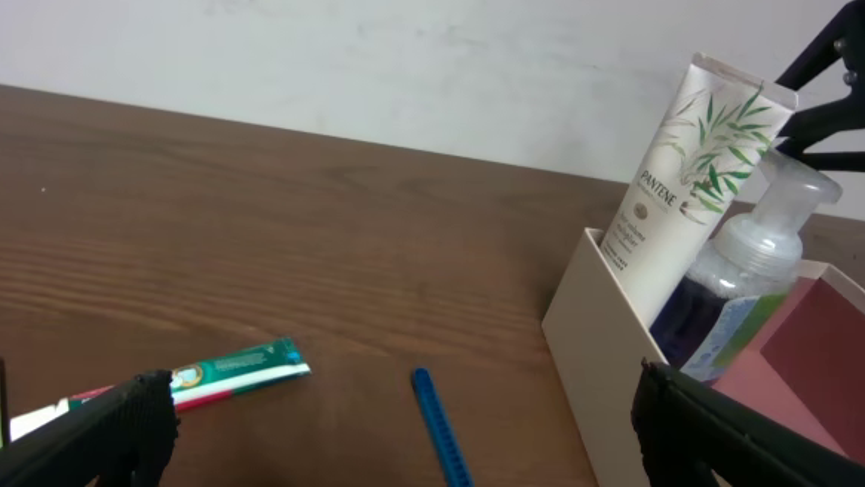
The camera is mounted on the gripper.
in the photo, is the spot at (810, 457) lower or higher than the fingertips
Lower
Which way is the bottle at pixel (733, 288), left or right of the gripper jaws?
Right
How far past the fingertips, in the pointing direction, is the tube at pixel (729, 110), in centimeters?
16.5 centimeters
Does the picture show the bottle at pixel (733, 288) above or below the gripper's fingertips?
Above
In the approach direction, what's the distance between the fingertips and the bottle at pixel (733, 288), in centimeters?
16.3 centimeters
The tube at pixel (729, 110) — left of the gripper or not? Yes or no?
No
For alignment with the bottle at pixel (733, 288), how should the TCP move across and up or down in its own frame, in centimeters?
19.7 centimeters right / 8.6 centimeters down
